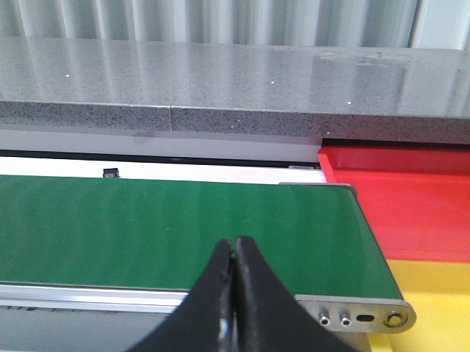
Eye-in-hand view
Question: Report fingertip-to-yellow tray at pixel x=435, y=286 range.
Answer: 293 mm

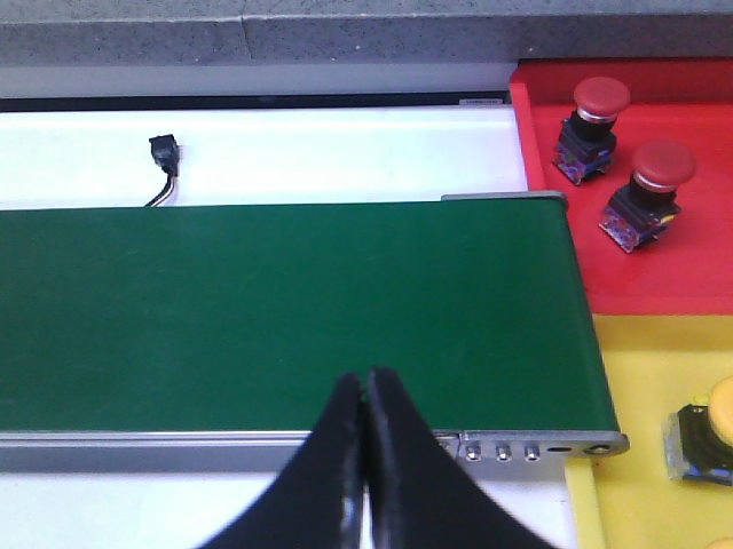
Question: Report fingertip-to-red tray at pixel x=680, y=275 range.
Answer: 356 mm

